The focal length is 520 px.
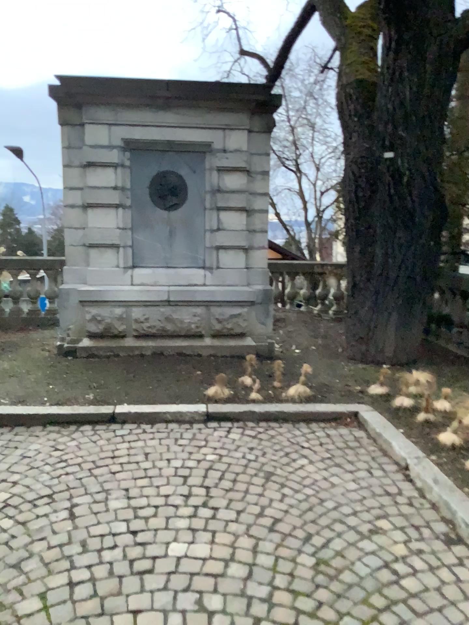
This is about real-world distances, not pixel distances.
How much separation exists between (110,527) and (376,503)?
4.82 feet

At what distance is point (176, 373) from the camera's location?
4.79 meters

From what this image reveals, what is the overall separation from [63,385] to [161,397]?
862 mm

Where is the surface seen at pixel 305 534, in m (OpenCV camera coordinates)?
(0.36, 1.15, 2.59)

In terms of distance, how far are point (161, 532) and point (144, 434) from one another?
126 cm

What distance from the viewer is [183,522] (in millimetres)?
2629

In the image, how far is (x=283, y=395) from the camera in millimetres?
4422

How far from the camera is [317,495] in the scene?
298 centimetres

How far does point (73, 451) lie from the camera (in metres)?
3.44

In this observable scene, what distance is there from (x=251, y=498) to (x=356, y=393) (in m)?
1.82

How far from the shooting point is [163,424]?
394 centimetres

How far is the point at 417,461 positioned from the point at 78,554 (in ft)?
6.65

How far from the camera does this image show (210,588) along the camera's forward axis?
218 centimetres

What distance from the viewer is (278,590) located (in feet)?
7.17

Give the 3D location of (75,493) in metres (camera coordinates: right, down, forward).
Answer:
(-0.89, 1.06, 2.91)

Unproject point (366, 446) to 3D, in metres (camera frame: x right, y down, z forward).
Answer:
(0.94, 1.00, 3.66)

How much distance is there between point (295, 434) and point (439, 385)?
130 centimetres

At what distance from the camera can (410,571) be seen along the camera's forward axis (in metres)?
2.34
